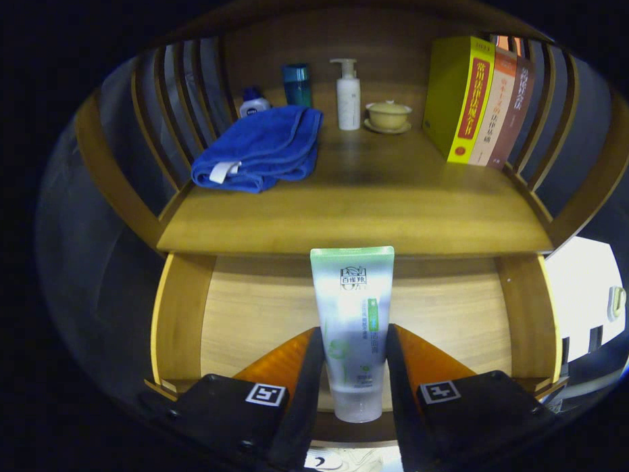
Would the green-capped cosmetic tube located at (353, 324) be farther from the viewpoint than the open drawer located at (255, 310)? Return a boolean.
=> False
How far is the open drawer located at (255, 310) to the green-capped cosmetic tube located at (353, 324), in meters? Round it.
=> 0.29 m.
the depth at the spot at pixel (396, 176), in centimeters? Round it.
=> 31 cm.
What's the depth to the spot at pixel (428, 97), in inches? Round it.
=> 13 in.
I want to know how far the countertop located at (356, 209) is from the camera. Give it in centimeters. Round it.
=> 29 cm.
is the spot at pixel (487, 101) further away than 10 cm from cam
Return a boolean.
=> True
